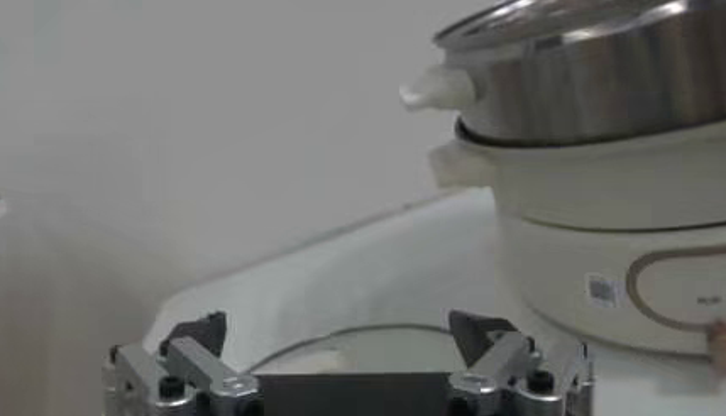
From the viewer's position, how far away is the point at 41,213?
71.4 centimetres

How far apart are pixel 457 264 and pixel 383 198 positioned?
20.7 cm

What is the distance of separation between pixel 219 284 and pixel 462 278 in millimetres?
343

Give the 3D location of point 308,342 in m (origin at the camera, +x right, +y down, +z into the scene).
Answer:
(-0.051, 0.123, 0.513)

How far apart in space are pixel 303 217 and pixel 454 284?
0.911 feet

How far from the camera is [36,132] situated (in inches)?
26.83

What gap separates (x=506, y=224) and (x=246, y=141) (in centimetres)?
39.6

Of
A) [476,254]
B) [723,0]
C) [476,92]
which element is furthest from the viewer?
[476,254]

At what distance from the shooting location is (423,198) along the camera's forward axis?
747 mm

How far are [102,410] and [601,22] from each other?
32.83 inches

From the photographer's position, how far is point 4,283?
2.427 ft

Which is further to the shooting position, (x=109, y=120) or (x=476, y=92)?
(x=109, y=120)

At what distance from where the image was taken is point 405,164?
0.731 metres

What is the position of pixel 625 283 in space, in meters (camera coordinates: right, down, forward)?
(0.153, 0.044, 0.343)

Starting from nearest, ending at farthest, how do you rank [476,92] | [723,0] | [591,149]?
1. [723,0]
2. [591,149]
3. [476,92]

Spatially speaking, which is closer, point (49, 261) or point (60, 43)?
point (60, 43)

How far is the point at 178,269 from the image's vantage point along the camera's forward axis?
75.2 cm

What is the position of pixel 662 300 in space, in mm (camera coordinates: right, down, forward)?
(169, 52, 333)

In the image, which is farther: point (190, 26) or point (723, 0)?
point (190, 26)

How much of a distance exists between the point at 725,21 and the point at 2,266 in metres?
0.833

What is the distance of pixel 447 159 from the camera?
42.3cm

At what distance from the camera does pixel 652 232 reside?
323 millimetres

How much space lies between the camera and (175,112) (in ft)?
2.255
